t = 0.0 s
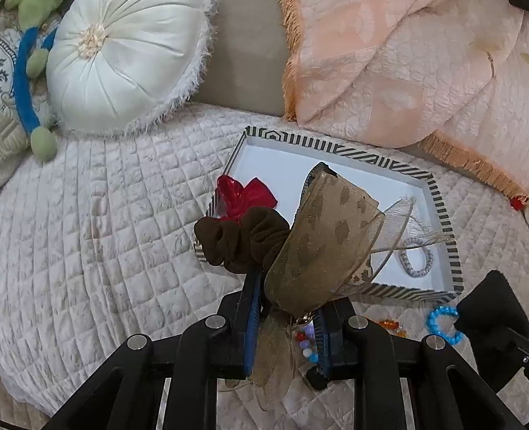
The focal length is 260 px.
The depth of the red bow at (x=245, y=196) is 31.7 centimetres.
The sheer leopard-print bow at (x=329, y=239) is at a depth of 7.7 centimetres.
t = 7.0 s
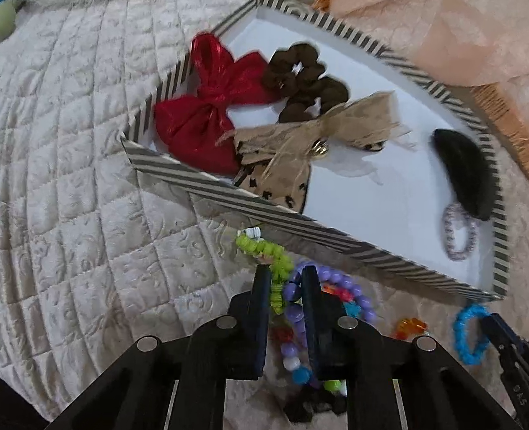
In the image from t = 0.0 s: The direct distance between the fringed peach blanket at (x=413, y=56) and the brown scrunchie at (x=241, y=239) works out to 46.1 centimetres.
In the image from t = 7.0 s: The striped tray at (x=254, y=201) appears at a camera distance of 12.9 centimetres.
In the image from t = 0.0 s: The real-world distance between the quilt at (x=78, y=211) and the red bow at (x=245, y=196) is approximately 24.8 centimetres.
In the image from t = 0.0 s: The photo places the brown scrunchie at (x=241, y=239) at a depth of 12.2 centimetres.
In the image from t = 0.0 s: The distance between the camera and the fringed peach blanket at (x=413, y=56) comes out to 34.4 centimetres.
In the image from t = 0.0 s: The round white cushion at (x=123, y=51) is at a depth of 32.2 centimetres.
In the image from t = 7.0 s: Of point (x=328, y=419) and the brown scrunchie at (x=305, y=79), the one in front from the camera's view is point (x=328, y=419).
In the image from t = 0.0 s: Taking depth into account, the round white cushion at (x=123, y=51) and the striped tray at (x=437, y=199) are 57.4 centimetres apart.
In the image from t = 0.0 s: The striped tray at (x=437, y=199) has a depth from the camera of 34.9 centimetres.
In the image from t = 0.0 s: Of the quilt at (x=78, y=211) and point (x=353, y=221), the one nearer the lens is point (x=353, y=221).
